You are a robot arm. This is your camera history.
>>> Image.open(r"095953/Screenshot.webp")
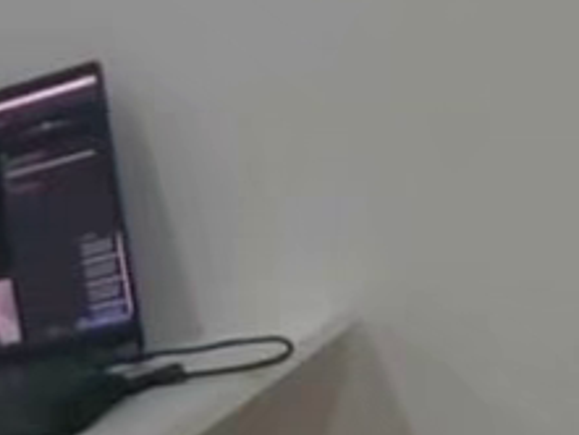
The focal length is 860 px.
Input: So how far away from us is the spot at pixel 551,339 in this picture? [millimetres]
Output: I'd say 677 millimetres.
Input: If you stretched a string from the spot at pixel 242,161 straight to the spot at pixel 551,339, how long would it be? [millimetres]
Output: Approximately 309 millimetres.
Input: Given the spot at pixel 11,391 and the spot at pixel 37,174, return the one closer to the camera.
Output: I'd say the spot at pixel 11,391.
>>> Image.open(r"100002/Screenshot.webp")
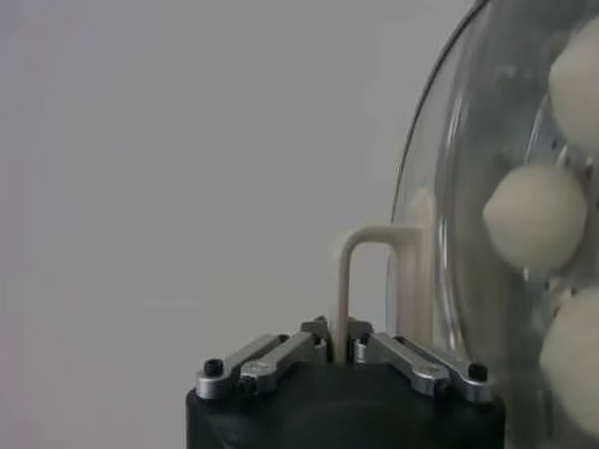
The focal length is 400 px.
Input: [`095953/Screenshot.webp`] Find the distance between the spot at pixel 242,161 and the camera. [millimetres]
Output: The spot at pixel 242,161 sits about 785 millimetres away.
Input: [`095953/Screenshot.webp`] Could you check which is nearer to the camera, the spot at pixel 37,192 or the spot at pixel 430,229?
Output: The spot at pixel 430,229 is closer to the camera.
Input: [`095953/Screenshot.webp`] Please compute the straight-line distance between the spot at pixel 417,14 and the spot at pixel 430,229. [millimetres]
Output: approx 174 millimetres
